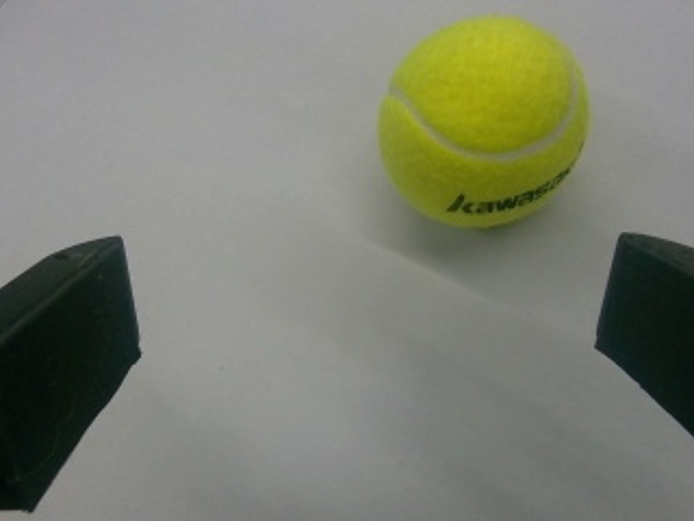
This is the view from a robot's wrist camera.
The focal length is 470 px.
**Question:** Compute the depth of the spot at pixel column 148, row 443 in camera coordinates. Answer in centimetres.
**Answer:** 16 cm

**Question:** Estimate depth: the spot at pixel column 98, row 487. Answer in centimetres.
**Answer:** 16 cm

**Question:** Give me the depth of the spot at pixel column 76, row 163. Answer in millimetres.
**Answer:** 237 mm

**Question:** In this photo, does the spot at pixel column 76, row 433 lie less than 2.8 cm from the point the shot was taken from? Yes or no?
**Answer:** No

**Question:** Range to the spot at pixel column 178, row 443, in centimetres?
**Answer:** 16 cm

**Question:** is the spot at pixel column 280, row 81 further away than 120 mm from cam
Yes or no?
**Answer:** Yes

